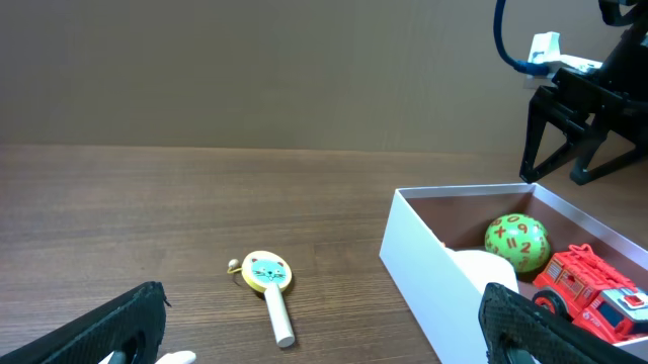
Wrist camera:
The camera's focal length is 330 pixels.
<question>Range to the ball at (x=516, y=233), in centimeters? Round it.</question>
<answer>36 cm</answer>
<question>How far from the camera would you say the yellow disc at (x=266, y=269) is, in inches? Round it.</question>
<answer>13 in</answer>
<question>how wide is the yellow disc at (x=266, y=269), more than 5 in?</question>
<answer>No</answer>
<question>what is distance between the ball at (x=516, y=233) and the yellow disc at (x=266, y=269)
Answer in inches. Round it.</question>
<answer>11 in</answer>
